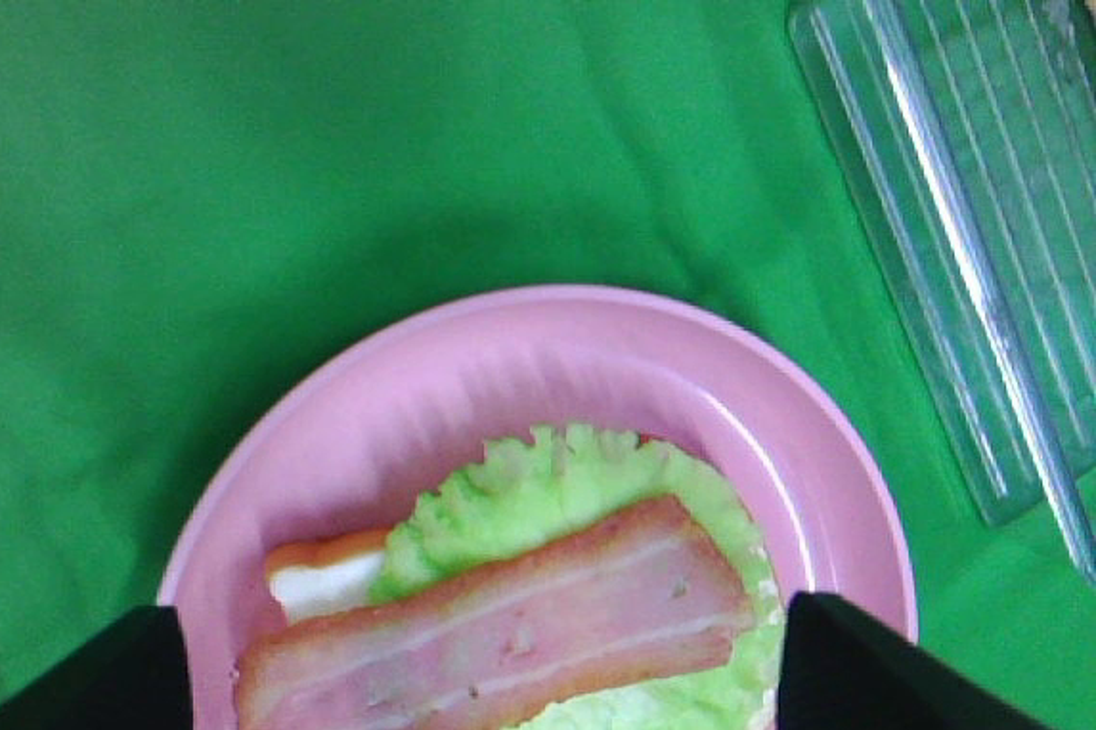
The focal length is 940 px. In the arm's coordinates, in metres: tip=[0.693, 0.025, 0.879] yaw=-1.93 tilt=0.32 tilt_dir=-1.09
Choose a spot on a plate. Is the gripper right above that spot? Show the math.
Plate: at (404, 406)
Where the gripper would land: (359, 468)
Error right in the picture ≈ 0.012 m
Error up in the picture ≈ 0.017 m
Picture right, in the arm's axes = (cos(yaw), sin(yaw)) = (cos(-1.93), sin(-1.93)) = (-0.352, -0.936)
Picture up, in the arm's axes = (-sin(yaw), cos(yaw)) = (0.936, -0.352)
Move = error right × picture right + error up × picture up = 0.012 × (-0.352, -0.936) + 0.017 × (0.936, -0.352) = (0.012, -0.017) m
Target = tip + move = (0.693, 0.025) + (0.012, -0.017) = (0.705, 0.008) m
Length of the move = √(0.012² + (-0.017)²) = 0.021 m
Lined up (within 0.02 m)? 0.021 ≥ 0.02, so no
